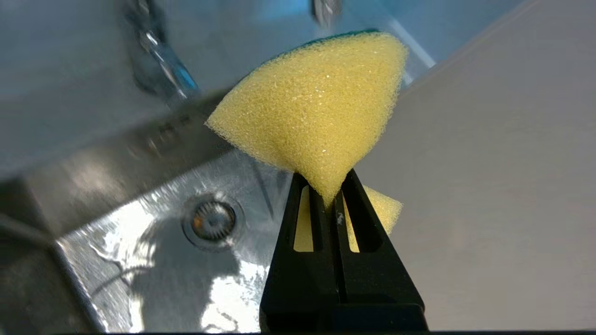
Question: Planning a pinch grasp on the drain at (214, 214): how wide is it? (Unit: metres) Just the number.
Answer: 0.106

Question: How far is the drain at (214, 214) from me, looking through this camera? (Unit: metres) Just the number.
Answer: 0.544

